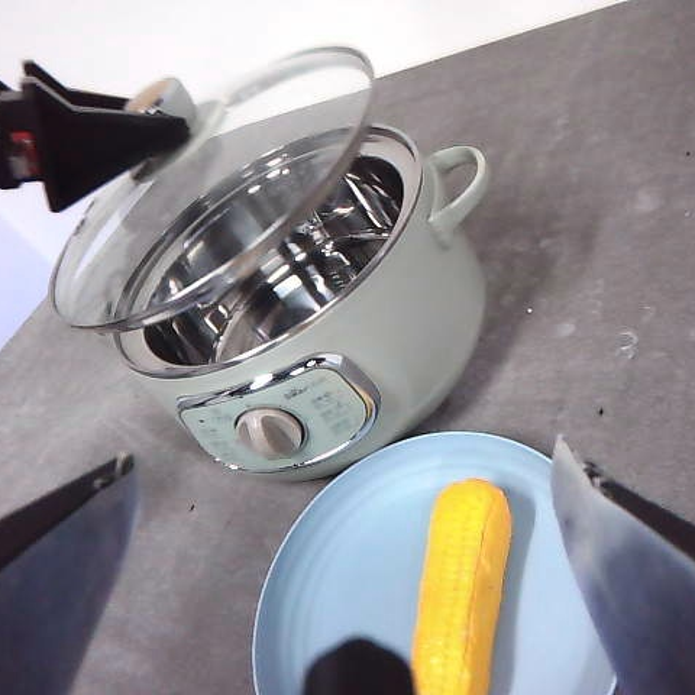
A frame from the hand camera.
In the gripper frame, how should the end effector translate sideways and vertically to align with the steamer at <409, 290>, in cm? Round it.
3 cm right, then 3 cm down.
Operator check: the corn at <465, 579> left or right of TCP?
Right.
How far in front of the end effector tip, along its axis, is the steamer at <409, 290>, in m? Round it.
0.24 m.
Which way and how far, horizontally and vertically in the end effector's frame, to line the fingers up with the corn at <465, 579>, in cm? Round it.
6 cm right, then 15 cm down.
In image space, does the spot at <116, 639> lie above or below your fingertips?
Below.
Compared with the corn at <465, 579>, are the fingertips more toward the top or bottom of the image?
Top.
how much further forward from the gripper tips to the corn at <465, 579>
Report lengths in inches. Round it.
5 in.
